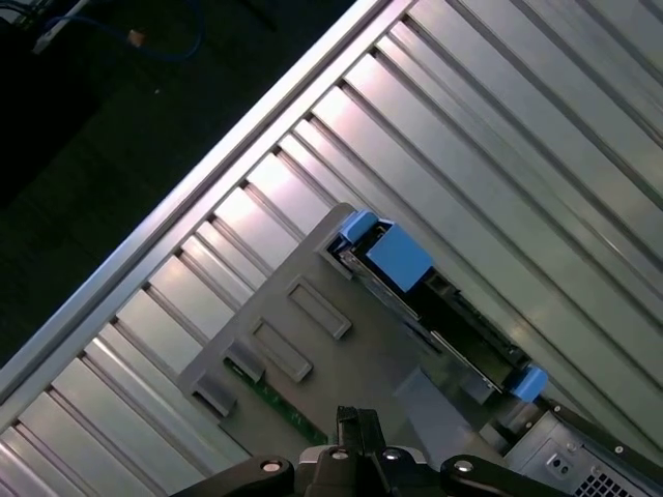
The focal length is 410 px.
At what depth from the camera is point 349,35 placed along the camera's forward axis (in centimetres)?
34.5

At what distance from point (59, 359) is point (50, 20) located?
2.880ft

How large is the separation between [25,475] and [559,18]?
592 mm

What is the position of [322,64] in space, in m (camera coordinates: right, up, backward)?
(-0.008, 0.160, -0.346)

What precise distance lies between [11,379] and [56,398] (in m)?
0.04

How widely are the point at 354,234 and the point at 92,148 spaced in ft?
3.85

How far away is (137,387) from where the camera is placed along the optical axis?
13.37 inches

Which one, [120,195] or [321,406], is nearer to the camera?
[321,406]

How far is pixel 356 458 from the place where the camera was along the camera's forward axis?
0.351ft

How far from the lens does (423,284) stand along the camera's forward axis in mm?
193

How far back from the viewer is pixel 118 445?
338 millimetres

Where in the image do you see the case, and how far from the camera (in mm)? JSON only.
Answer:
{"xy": [591, 467], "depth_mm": 287}

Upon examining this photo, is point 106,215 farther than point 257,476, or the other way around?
point 106,215

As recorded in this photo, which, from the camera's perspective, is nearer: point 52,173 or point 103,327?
point 103,327

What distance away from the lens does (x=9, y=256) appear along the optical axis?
3.645 ft

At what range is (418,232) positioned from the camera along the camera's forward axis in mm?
346

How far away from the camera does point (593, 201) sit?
348 millimetres

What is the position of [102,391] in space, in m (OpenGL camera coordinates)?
(-0.192, -0.115, -0.338)
